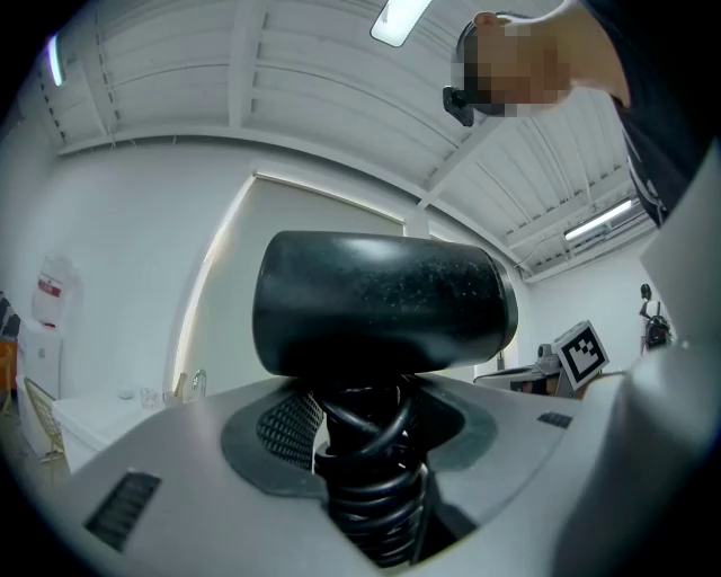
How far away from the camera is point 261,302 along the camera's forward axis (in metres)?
0.07

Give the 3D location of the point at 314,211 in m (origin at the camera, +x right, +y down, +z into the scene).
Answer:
(-0.415, -0.693, 1.410)

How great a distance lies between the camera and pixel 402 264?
0.261 feet

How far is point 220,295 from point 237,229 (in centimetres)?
51.3

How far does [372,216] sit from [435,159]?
92.2 centimetres

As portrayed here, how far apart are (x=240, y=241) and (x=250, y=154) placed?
2.824 feet

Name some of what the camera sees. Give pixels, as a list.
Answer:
- wrapped handle (368,496)

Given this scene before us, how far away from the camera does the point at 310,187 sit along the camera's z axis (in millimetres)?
1427

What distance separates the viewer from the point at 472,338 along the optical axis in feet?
0.26

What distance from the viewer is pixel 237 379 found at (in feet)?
2.65

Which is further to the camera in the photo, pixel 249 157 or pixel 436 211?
pixel 436 211

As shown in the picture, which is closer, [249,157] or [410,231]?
[249,157]

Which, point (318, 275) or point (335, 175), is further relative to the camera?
point (335, 175)

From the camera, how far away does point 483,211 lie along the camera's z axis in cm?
198.2

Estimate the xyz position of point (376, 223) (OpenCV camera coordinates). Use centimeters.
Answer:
(15.9, -68.0, 170.0)

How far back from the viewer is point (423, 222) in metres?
1.78

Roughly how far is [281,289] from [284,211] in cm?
150.0

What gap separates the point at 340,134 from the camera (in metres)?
1.25
